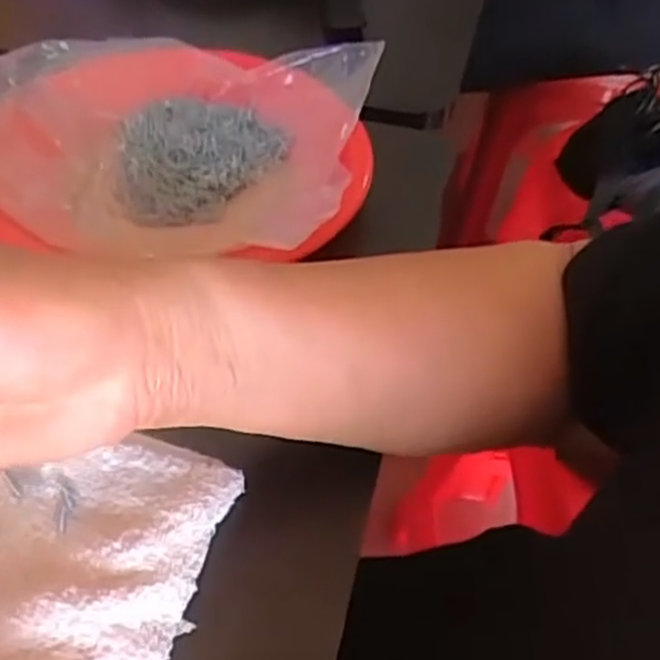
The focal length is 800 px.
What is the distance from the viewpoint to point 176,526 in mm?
298

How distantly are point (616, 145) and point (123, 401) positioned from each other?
0.865 meters

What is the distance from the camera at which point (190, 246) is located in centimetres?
45.3

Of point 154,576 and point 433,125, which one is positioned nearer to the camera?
point 154,576

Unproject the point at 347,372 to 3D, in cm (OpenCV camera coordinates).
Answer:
(0.6, 1.6, 29.8)

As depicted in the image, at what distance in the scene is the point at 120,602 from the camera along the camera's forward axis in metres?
0.272

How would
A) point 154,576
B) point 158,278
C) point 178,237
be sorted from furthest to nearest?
point 178,237, point 154,576, point 158,278

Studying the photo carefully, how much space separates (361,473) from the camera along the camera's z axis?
342 mm

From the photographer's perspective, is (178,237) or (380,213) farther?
(380,213)

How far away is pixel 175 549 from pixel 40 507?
0.059 metres

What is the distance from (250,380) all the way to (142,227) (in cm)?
20.1

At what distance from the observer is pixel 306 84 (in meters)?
0.520

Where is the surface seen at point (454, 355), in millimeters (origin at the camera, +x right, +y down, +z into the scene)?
(47, 10, 319)

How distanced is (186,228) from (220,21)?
0.340 m

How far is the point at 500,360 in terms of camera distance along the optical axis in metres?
0.330

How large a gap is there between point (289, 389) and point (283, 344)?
19 mm

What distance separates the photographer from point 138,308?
24.4cm

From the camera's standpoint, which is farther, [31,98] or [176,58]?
[176,58]

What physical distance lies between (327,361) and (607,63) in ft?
3.580

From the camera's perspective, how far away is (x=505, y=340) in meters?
0.331

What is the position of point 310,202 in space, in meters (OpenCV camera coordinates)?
(-0.013, -0.076, 0.482)

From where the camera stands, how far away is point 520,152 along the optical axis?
4.560 feet

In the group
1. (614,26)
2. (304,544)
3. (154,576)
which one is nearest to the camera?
(154,576)
